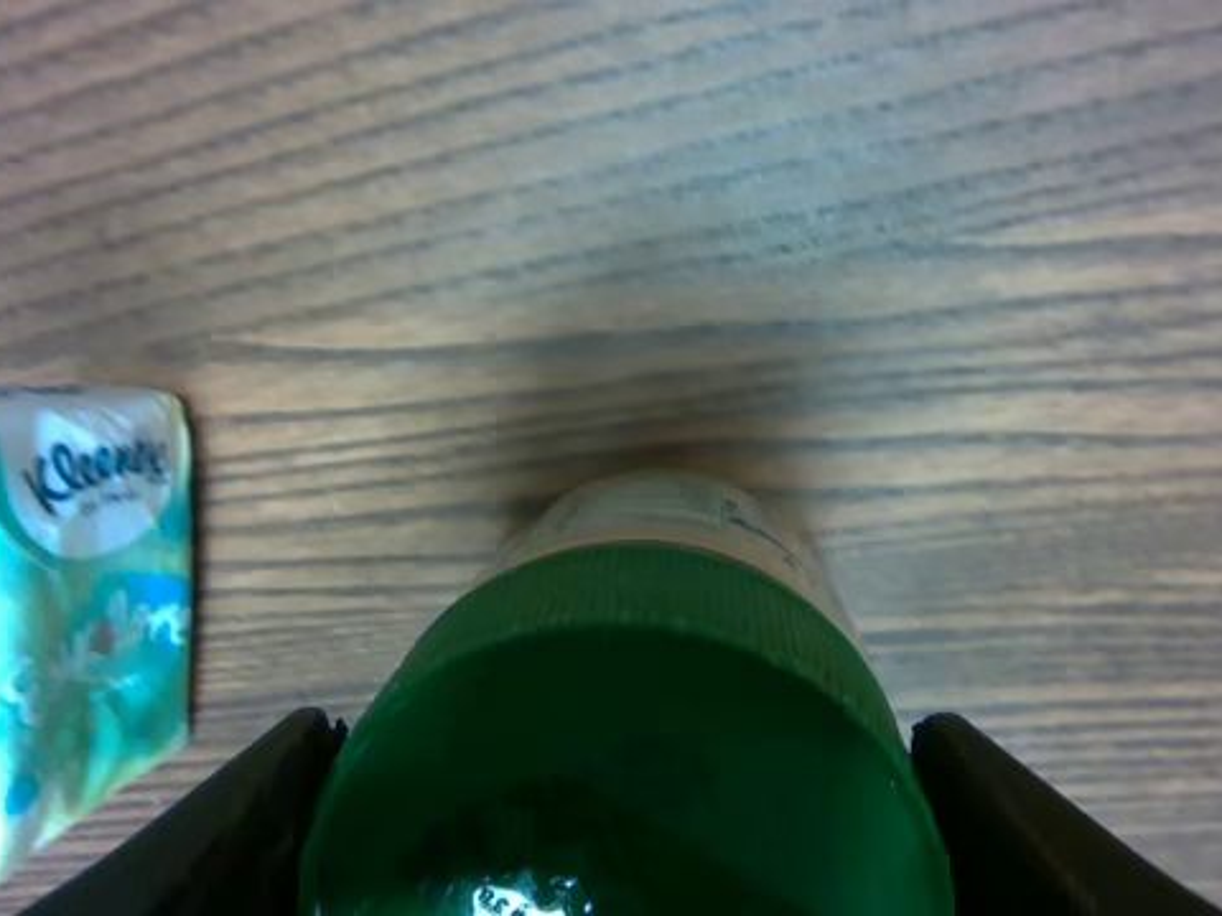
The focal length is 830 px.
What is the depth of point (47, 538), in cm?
12.5
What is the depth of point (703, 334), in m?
0.16
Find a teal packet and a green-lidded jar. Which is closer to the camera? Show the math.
Teal packet: pixel (16, 487), depth: about 12.0 cm
Green-lidded jar: pixel (622, 754), depth: about 7.1 cm
Depths: 7.1 < 12.0
Closer to the camera: green-lidded jar
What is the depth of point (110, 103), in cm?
15.5
